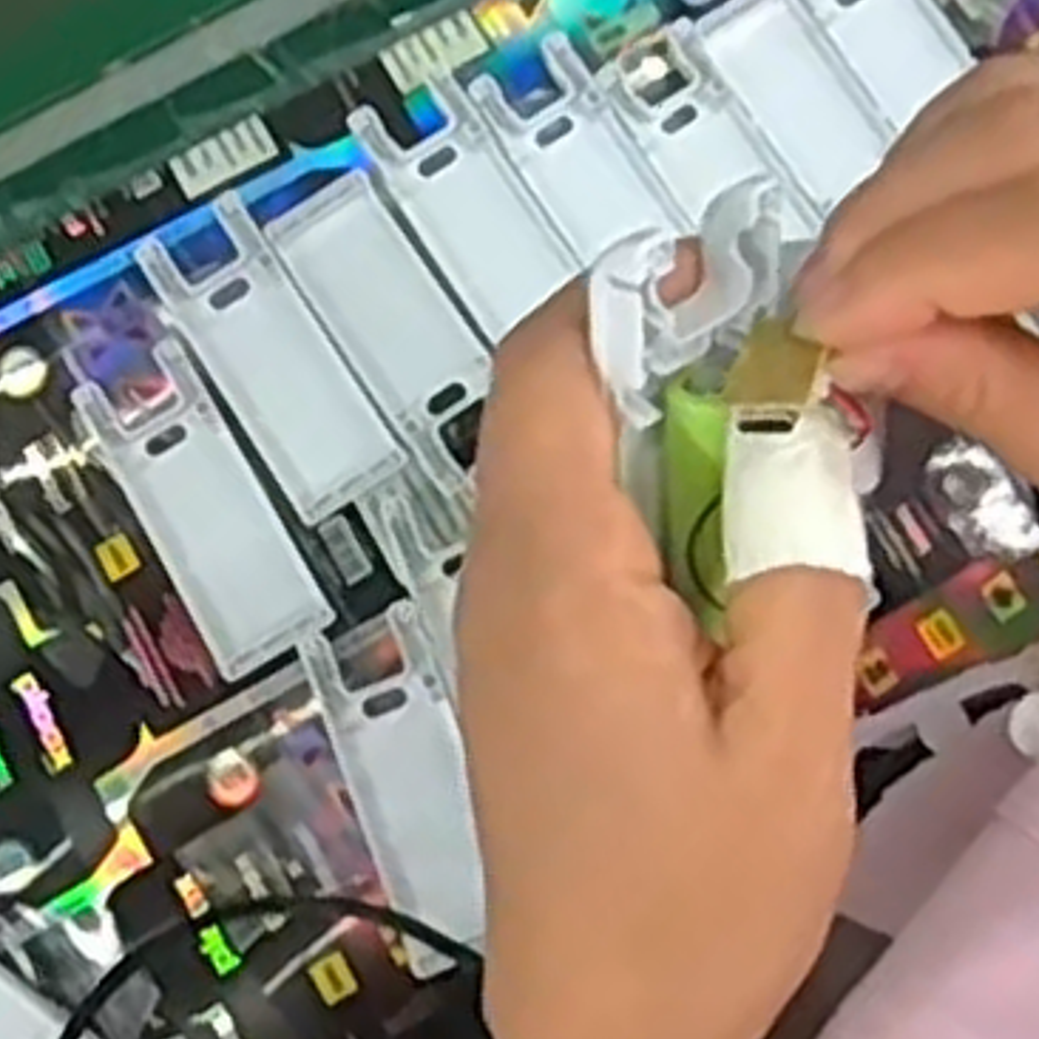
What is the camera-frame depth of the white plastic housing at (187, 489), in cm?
53.8
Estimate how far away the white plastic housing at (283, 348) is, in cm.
54.2
